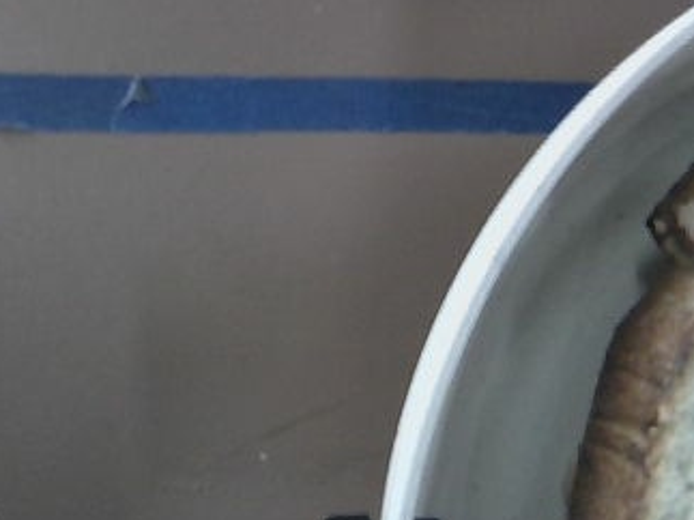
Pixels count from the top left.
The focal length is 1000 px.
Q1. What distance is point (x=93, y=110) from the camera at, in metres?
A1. 0.175 metres.

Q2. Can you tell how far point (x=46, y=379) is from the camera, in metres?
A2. 0.183 metres.

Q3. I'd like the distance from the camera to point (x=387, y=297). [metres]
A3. 0.195 metres.

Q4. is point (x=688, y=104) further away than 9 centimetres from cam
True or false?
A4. True.

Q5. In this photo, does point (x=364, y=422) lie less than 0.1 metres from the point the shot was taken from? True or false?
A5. False.

